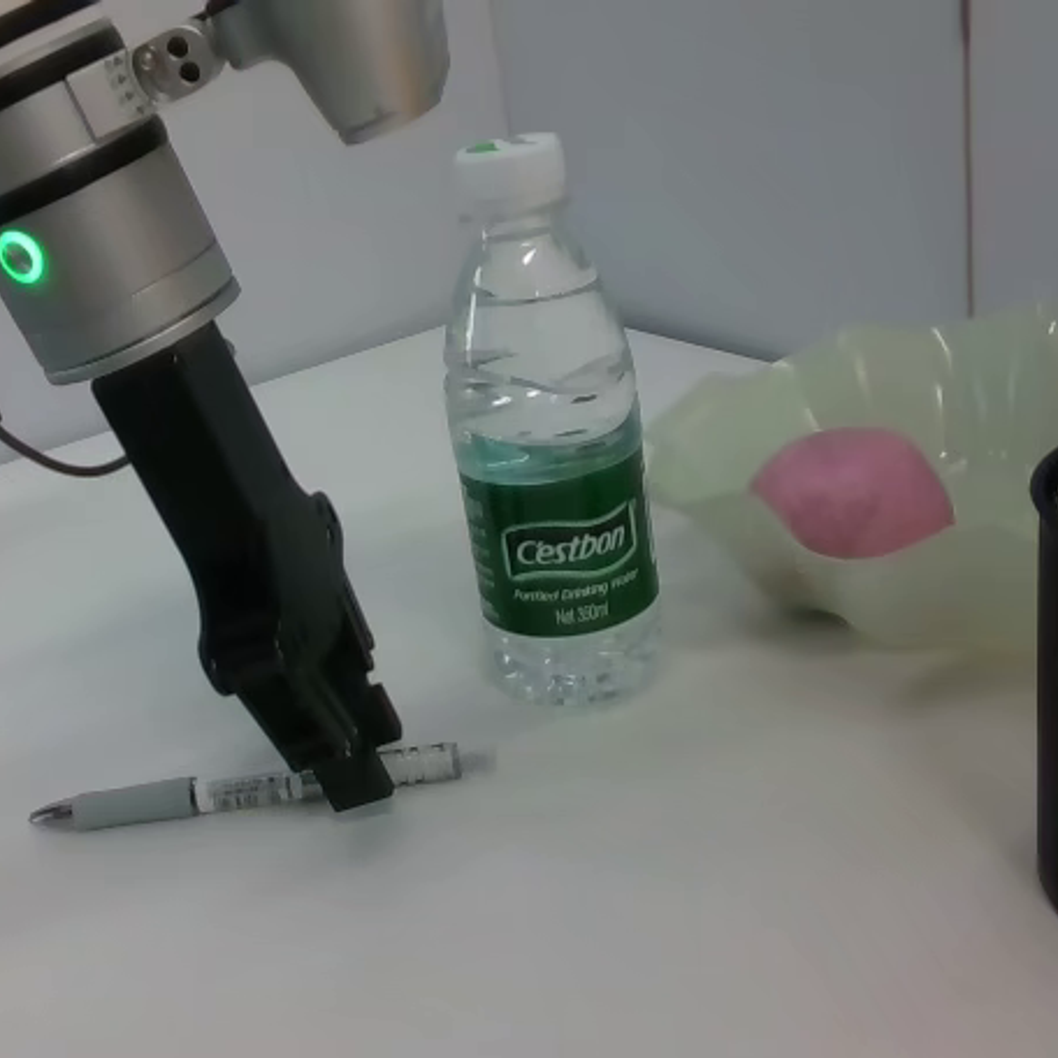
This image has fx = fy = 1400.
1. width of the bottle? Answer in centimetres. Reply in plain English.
Somewhere near 5.9 cm.
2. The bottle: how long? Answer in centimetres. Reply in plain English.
17.8 cm end to end.
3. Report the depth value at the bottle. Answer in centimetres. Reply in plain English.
Somewhere near 41.9 cm.
